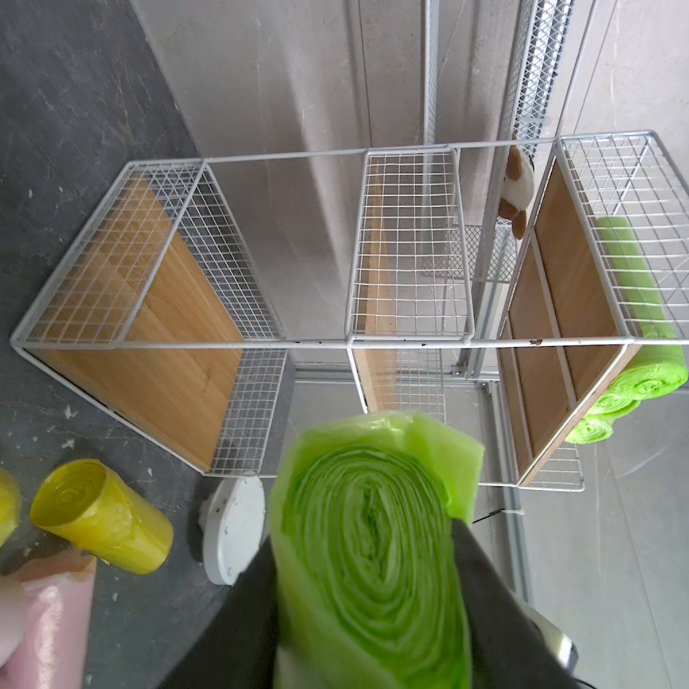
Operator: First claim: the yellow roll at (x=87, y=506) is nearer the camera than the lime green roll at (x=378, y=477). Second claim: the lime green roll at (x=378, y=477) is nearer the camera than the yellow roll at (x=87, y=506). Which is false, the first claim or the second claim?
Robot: The first claim.
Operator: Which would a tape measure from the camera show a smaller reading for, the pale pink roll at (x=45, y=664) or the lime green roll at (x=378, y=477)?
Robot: The lime green roll.
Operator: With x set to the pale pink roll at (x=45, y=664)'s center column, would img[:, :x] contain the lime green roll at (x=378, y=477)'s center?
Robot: No.
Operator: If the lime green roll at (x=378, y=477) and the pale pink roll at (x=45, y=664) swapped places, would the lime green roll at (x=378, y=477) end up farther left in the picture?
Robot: Yes.
